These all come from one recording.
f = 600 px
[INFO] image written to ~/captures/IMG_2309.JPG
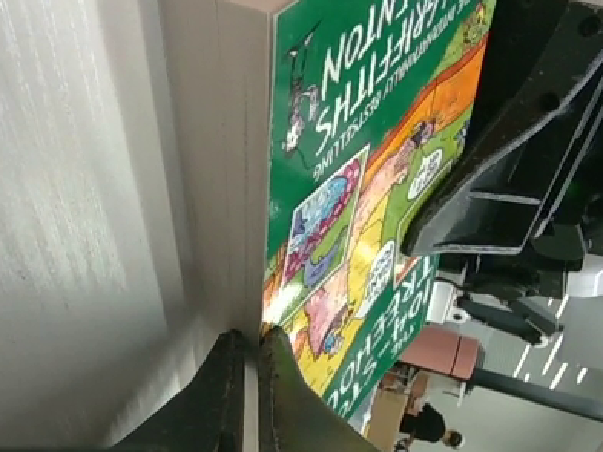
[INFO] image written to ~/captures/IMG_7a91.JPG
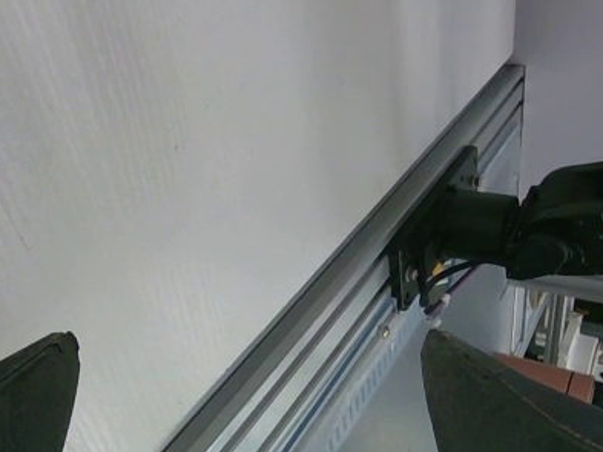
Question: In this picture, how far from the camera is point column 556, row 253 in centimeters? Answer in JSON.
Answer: {"answer_cm": 47.3}

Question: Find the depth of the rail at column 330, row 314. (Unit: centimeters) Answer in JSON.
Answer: {"answer_cm": 41.1}

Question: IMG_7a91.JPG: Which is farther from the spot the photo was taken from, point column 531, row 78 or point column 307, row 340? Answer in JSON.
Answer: {"answer": "point column 531, row 78"}

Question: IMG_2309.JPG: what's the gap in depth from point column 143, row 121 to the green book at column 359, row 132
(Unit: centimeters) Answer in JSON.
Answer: {"answer_cm": 4.6}

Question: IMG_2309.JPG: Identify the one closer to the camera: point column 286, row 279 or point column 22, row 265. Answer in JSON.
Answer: {"answer": "point column 22, row 265"}

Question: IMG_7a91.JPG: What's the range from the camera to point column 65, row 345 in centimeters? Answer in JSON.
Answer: {"answer_cm": 13.5}

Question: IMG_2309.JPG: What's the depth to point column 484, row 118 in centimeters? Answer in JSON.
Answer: {"answer_cm": 27.6}

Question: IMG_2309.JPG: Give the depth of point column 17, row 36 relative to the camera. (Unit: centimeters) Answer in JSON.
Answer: {"answer_cm": 6.5}

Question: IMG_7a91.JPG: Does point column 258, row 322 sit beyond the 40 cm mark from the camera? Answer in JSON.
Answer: {"answer": false}

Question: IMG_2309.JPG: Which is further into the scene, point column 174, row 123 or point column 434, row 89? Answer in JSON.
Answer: {"answer": "point column 434, row 89"}

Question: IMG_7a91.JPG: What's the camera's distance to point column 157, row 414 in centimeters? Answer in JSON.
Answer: {"answer_cm": 26.8}

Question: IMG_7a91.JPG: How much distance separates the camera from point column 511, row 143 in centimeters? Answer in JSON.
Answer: {"answer_cm": 77.6}

